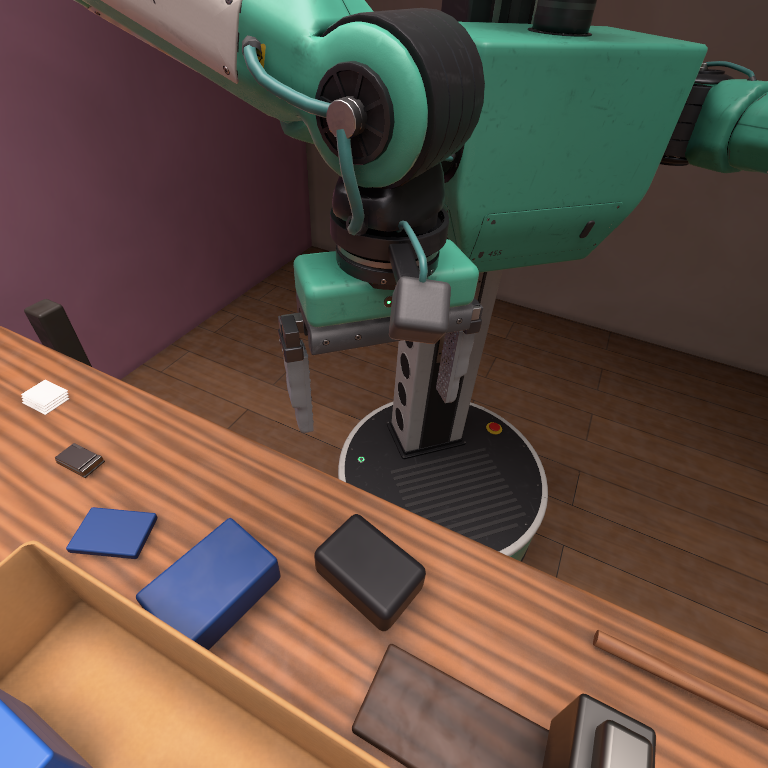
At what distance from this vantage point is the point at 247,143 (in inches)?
81.28

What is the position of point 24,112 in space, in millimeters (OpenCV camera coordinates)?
(-988, -747, 1278)

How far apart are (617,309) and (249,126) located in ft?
6.181

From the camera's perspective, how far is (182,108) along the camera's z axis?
1.714m

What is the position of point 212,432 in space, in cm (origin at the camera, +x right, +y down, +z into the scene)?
(-27.7, 7.8, 75.0)

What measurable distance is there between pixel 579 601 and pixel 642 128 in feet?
2.042

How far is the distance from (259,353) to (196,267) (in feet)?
1.533

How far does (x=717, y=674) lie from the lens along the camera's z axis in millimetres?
524

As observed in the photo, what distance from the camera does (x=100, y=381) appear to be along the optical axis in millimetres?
825

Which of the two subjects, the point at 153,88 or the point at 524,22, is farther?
the point at 153,88

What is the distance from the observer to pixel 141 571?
0.578 meters

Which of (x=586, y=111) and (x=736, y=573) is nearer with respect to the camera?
(x=586, y=111)

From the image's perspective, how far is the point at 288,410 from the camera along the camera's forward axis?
1.790 m

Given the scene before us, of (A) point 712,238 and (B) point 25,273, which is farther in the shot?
(A) point 712,238

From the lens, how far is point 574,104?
1.869 ft

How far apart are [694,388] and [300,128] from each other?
209.6cm

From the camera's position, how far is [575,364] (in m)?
2.090

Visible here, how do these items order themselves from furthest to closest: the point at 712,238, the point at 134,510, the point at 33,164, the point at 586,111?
the point at 712,238, the point at 33,164, the point at 134,510, the point at 586,111

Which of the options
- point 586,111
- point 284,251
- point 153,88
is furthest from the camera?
point 284,251

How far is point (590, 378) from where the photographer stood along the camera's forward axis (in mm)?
2023

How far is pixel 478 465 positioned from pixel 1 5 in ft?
5.561

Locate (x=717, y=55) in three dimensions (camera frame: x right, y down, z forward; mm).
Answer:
(1125, -1108, 1568)

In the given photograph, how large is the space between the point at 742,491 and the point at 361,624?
5.447 feet
